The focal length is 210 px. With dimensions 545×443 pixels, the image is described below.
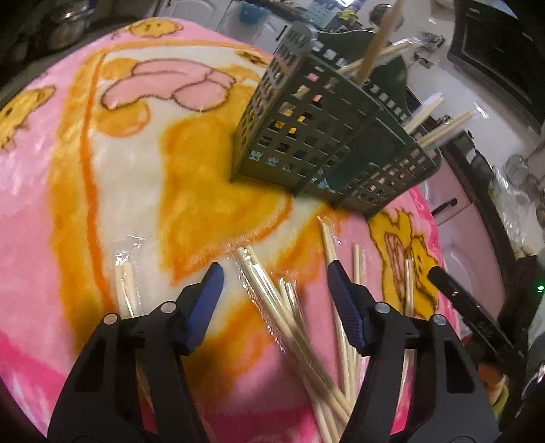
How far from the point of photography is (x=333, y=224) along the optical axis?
0.19m

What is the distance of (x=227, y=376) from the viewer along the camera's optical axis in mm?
87

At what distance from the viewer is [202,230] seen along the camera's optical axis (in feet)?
0.41

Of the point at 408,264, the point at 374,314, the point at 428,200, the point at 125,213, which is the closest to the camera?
the point at 374,314

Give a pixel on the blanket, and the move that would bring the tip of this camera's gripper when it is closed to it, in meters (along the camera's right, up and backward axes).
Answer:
(191,191), offset (-0.054, 0.052, -0.004)

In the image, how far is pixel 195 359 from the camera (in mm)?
85

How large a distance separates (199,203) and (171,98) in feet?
0.42

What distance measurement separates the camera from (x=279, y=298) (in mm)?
123

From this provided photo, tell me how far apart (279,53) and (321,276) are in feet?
0.57

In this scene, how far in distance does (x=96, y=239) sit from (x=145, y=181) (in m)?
0.05

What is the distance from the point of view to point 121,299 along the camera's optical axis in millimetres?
81

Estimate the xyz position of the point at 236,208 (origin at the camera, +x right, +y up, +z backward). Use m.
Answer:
(-0.025, 0.006, -0.147)

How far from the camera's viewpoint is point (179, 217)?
0.398 ft

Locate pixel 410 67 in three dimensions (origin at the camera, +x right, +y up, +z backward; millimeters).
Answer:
(1134, 1224, -1103)

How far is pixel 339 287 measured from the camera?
97 millimetres

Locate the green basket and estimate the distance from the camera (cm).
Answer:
(307, 136), 13.4 cm

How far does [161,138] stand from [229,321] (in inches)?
5.59

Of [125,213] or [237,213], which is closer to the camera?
[125,213]

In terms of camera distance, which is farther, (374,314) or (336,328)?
(336,328)
